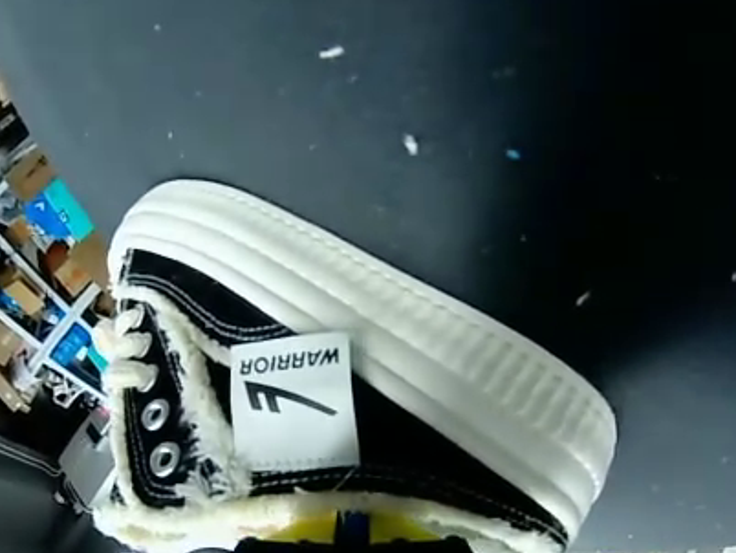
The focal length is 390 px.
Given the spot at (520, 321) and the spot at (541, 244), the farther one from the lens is the spot at (520, 321).
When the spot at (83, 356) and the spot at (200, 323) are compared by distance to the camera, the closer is the spot at (200, 323).
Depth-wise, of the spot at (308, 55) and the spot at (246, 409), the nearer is the spot at (308, 55).
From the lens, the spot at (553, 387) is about 4 inches away.
